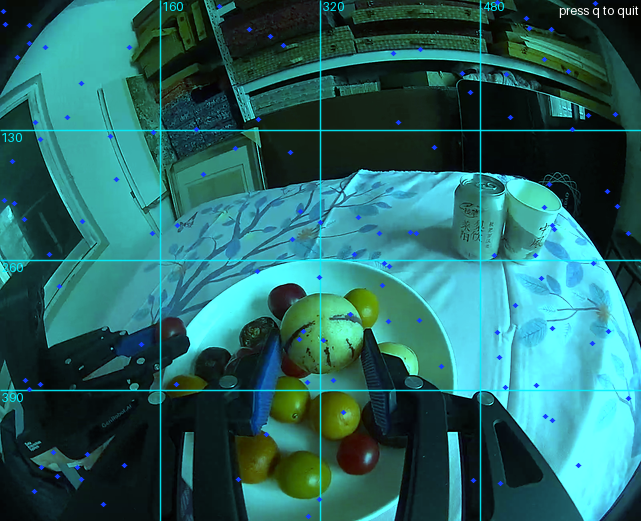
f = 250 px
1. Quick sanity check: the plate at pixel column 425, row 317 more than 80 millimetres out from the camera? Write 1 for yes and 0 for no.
1
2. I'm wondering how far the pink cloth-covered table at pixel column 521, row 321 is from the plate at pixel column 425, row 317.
110 millimetres
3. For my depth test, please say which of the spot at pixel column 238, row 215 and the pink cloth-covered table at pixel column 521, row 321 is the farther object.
the spot at pixel column 238, row 215
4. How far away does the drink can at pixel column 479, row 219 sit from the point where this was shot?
215 millimetres
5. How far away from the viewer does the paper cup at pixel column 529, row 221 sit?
186 millimetres
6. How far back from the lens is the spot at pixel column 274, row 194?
493 millimetres
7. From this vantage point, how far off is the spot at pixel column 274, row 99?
900 millimetres
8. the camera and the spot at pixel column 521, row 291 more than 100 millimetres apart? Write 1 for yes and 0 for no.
1
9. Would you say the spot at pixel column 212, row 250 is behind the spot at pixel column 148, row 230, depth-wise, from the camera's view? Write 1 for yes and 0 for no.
0
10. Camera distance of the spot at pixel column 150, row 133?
1020 millimetres
